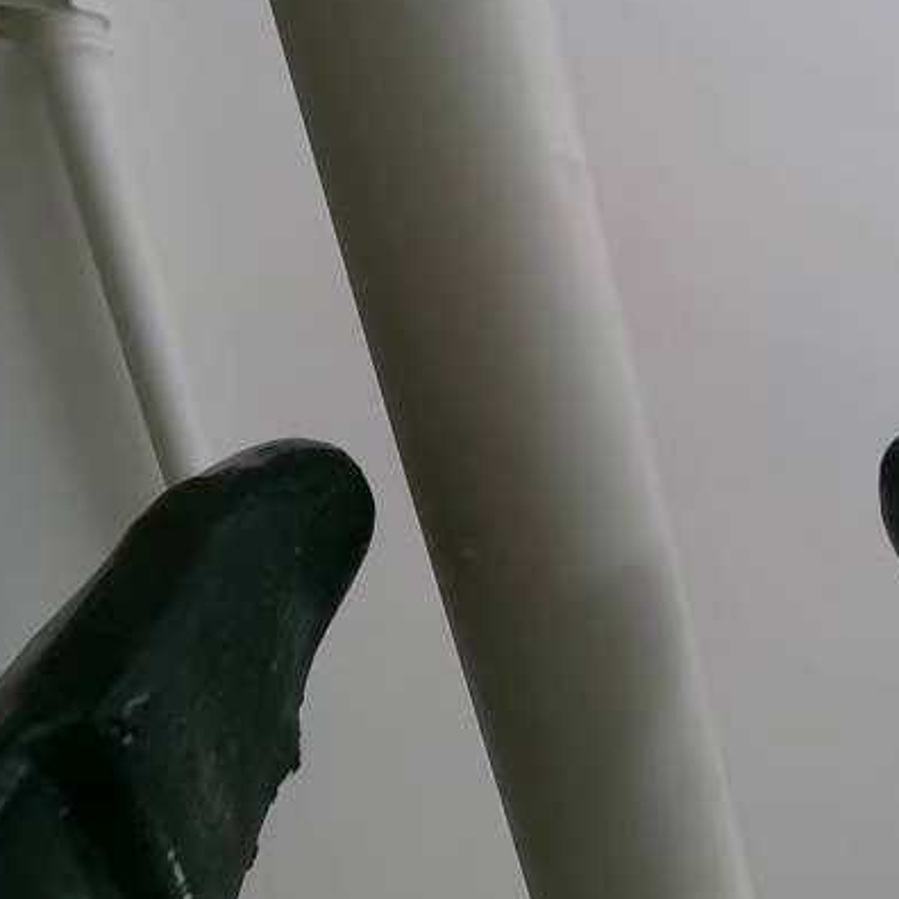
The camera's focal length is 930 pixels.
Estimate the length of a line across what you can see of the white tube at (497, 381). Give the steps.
Actual size ≈ 2.4 cm
Endpoints: (389, 407), (625, 351)
Apparent size = √((625 − 389)² + (407 − 351)²) = 243 px
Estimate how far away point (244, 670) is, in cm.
7.0
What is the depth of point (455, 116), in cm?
7.9
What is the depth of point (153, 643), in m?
0.06
